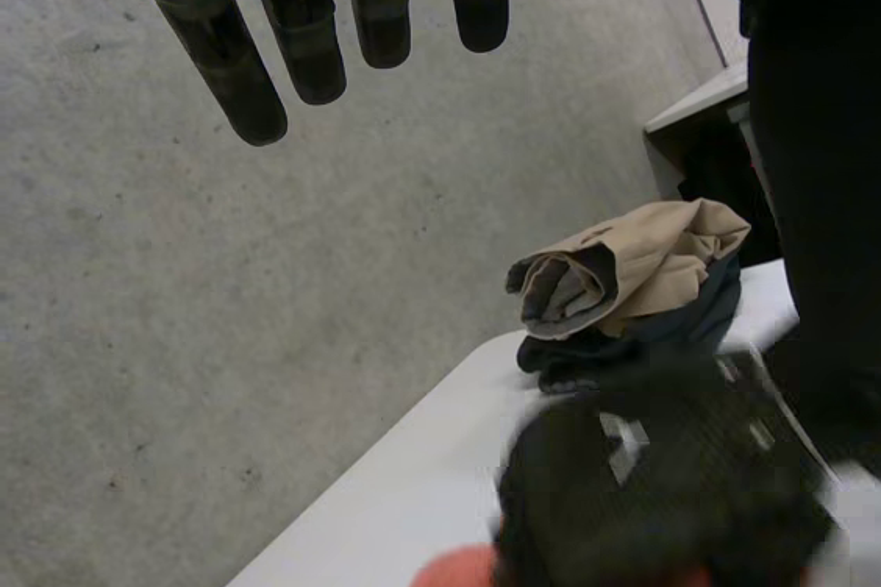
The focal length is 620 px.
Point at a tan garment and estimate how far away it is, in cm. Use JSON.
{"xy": [641, 263], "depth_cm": 57.0}
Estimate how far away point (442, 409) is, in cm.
79.8
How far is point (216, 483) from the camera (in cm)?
64.7
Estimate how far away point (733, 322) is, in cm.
62.6
